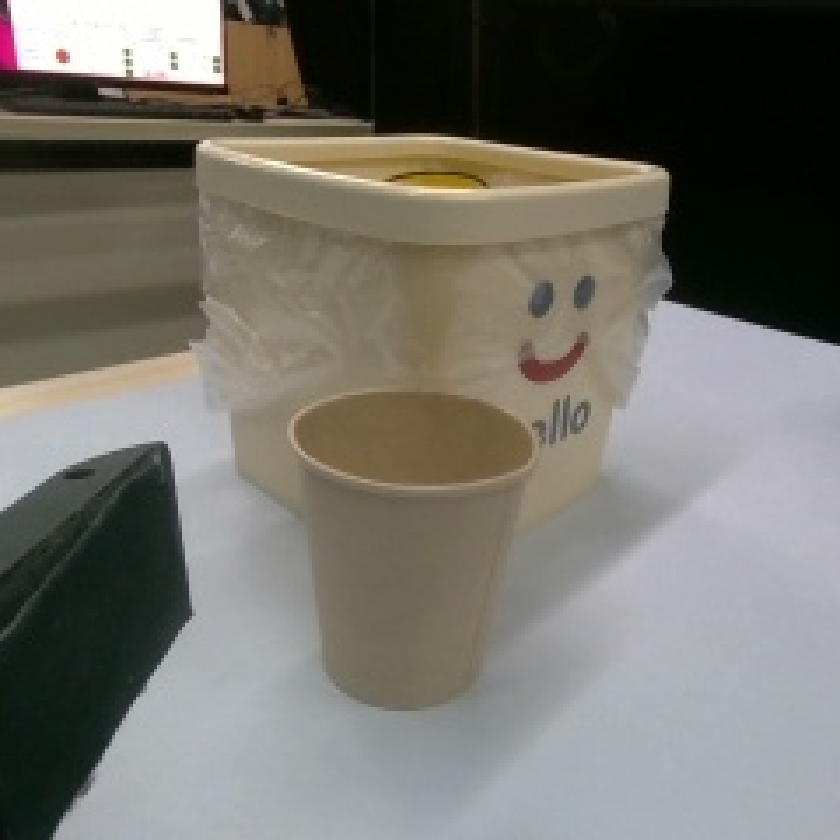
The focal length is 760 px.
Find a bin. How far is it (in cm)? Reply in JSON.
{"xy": [428, 260], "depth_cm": 23.6}
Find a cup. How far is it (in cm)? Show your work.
Pixel: (418, 460)
Endpoints: (406, 392), (452, 693)
Size in pixels = √((452 - 406)² + (693 - 392)²) = 304 px
Physical size ≈ 9.6 cm
Depth = focal length × physical size / size in pixels = 760 × 9.6 / 304 = 24.0 cm
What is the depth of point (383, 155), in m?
0.385
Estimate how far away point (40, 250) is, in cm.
137.1
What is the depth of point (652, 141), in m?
1.325
